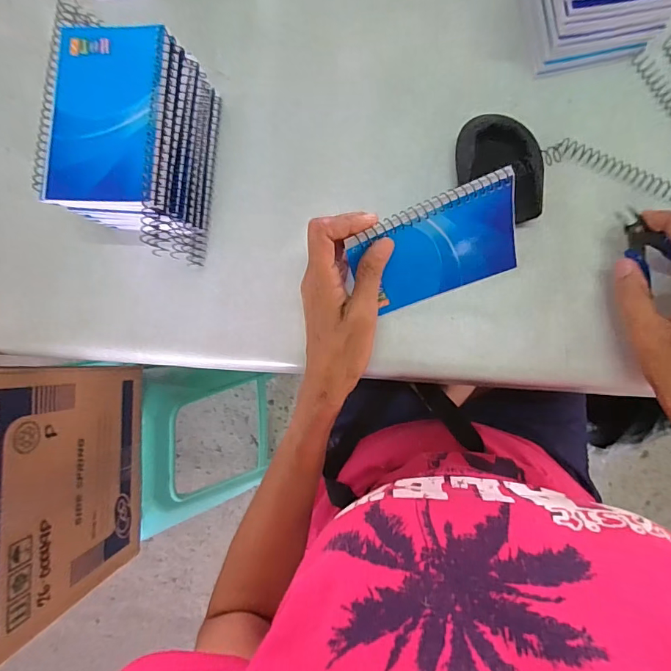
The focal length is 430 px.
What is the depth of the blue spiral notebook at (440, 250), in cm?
33.3
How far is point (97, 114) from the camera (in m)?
0.304
